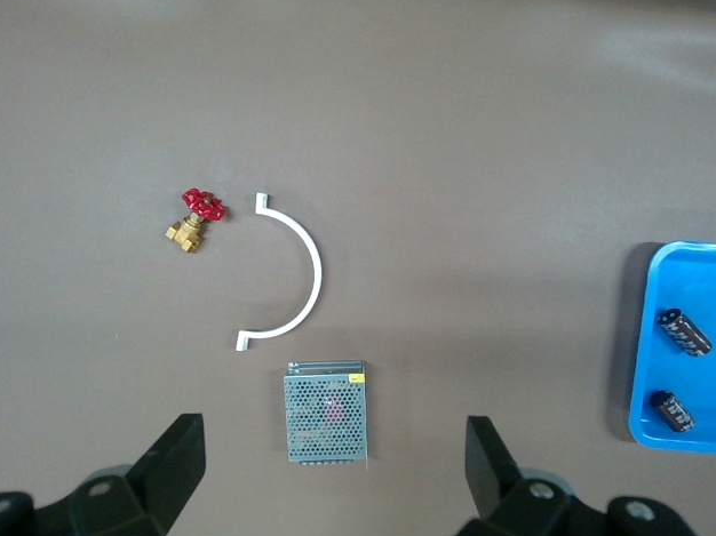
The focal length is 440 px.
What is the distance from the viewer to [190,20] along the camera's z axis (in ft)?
1.794

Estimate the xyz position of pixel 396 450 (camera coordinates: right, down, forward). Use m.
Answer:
(0.051, 0.242, 0.582)

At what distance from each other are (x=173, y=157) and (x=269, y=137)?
0.124 meters

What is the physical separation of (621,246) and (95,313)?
685 mm

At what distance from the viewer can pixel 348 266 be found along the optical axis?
56.7 cm

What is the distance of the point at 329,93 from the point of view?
55.3cm

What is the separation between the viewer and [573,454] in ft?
1.912

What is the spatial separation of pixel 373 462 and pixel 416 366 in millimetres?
142

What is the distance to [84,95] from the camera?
21.77 inches

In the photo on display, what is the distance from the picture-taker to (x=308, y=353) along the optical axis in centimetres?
57.4

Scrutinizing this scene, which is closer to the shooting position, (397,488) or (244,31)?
(244,31)

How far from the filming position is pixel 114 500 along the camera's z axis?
0.100 metres

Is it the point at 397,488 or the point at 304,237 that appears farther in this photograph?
the point at 397,488

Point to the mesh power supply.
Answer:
[326,413]

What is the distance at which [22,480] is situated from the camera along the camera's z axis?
58.6 centimetres

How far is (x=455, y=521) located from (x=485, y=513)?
1.939ft

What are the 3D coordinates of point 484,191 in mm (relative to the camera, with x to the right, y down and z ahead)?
(160, -97, 560)
